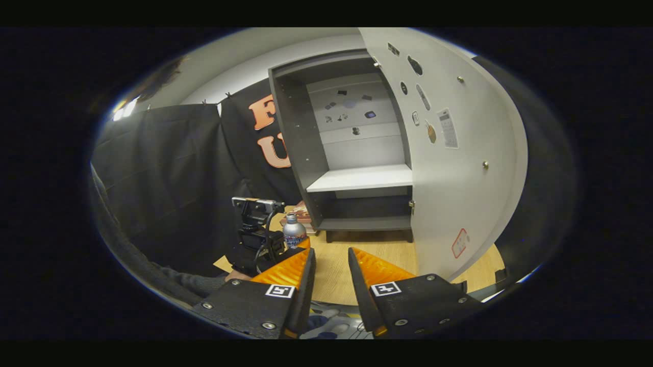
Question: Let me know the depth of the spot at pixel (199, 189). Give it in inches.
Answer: 43.2 inches

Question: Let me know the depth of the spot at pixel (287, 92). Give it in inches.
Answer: 21.0 inches

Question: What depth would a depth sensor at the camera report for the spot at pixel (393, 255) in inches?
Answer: 22.0 inches

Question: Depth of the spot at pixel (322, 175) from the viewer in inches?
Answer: 32.1 inches

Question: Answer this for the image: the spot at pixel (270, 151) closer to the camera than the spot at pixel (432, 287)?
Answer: No

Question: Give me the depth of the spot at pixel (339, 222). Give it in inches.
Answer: 29.1 inches

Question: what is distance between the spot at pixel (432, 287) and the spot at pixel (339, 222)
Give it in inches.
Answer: 27.2 inches

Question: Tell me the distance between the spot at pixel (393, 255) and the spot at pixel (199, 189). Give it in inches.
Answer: 59.8 inches

